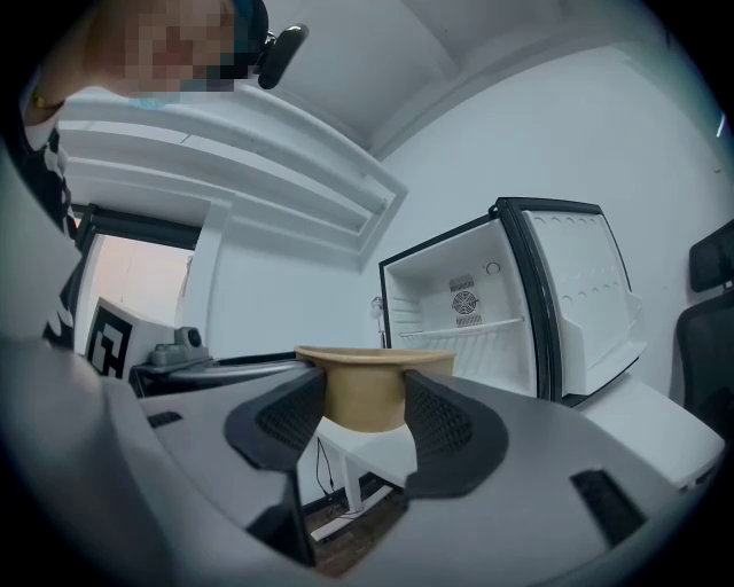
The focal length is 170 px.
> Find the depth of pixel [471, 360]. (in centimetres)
52.3 cm
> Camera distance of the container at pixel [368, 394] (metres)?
0.090 m
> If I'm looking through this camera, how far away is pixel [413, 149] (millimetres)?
1054 mm
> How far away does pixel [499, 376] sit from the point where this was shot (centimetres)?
44.3 cm
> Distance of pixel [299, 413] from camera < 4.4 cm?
no
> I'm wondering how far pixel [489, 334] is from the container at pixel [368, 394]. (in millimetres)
579 mm
